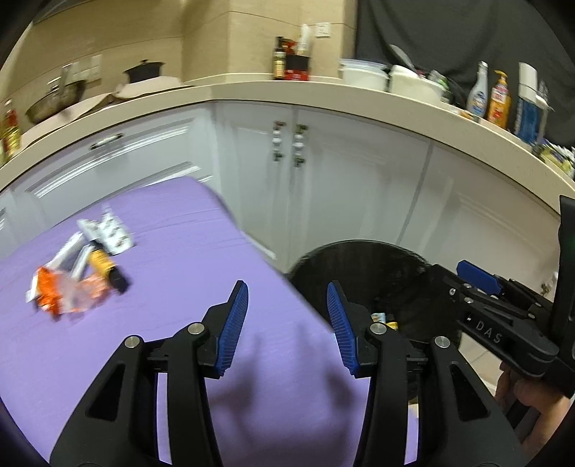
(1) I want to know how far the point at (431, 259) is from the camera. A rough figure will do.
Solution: 45 cm
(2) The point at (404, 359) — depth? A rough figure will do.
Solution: 6 cm
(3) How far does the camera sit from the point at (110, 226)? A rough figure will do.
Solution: 25 cm
